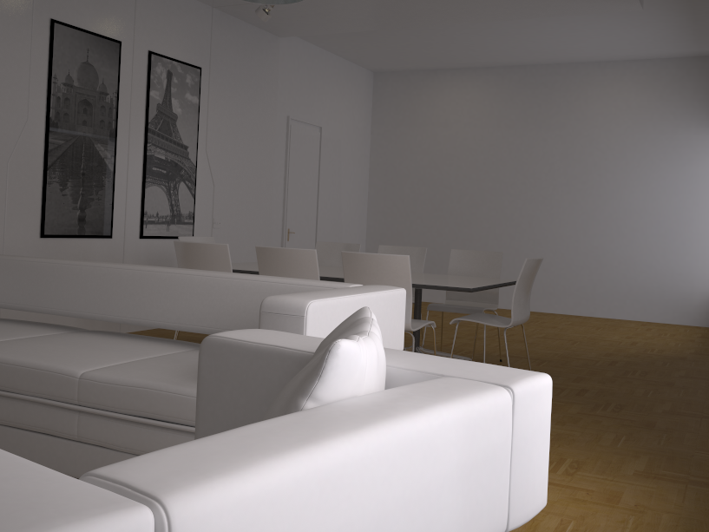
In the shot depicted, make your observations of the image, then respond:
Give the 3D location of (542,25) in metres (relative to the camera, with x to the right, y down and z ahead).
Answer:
(2.17, -2.77, 8.68)

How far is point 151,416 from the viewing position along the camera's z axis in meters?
2.70

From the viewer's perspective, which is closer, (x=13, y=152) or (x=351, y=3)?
(x=13, y=152)

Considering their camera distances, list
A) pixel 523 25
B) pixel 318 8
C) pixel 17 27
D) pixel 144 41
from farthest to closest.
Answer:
pixel 523 25 > pixel 318 8 > pixel 144 41 > pixel 17 27

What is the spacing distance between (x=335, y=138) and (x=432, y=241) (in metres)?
2.13

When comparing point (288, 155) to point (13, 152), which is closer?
point (13, 152)

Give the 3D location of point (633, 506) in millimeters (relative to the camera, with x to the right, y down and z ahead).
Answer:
(1142, 980, 3173)

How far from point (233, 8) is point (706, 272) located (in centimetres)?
670

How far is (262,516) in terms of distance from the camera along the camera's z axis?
2.64 ft

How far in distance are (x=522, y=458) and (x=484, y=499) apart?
148mm

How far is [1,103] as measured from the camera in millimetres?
5867

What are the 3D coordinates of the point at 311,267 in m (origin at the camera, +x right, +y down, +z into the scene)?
(-0.28, 0.01, 5.08)

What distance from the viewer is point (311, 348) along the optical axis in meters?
1.59

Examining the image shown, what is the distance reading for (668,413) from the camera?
4.87m

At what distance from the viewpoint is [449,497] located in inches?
44.2

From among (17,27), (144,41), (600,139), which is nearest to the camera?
(17,27)

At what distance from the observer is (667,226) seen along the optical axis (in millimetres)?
10007

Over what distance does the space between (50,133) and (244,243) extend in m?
2.94

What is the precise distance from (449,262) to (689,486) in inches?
137

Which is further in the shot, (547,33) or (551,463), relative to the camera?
(547,33)

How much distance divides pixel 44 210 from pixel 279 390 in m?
5.31

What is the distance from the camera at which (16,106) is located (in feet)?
19.6

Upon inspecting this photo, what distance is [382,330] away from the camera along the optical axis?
2.93 meters
